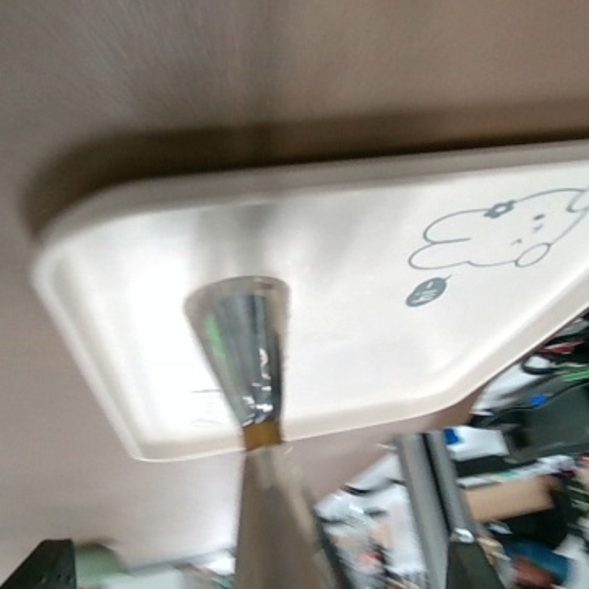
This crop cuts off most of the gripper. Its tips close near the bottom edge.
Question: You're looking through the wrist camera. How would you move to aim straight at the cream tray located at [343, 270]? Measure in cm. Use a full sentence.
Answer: Centering the claw on the cream tray located at [343, 270] means moving it 2.6 centimeters right and 8.2 centimeters up.

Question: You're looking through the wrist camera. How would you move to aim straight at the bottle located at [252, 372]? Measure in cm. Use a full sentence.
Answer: Centering the claw on the bottle located at [252, 372] means moving it 0.6 centimeters left and 4.6 centimeters up.

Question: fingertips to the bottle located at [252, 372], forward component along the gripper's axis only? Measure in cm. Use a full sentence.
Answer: To be level with the bottle located at [252, 372], the gripper must still advance 5.9 centimeters.

